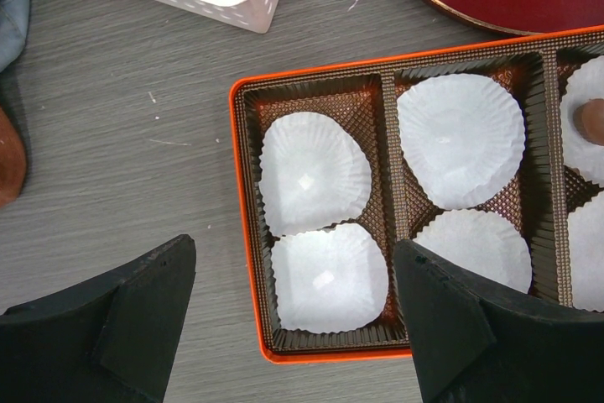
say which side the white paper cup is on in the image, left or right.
right
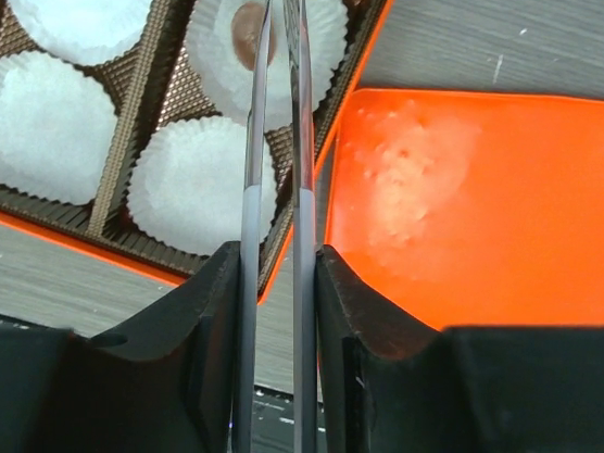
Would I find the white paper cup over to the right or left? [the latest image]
left
